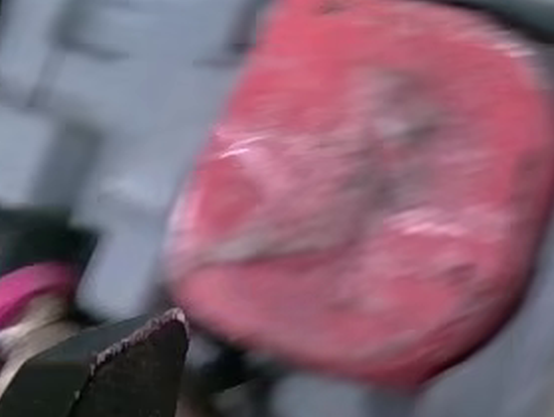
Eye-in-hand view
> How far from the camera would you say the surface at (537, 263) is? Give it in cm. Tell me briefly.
It's about 10.0 cm away.
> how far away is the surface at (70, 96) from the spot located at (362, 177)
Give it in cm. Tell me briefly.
Around 7.6 cm, point to point.
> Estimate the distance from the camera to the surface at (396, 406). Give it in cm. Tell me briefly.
Approximately 10.8 cm.
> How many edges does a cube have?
A cube has twelve edges.
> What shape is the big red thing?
A rounded rectangle
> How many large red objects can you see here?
There is one large red object.
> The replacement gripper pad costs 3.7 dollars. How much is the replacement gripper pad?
3.7 dollars
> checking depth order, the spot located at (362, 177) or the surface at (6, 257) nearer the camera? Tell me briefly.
Closer: the spot located at (362, 177)
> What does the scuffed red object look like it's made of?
Possibly shiny plastic or vinyl
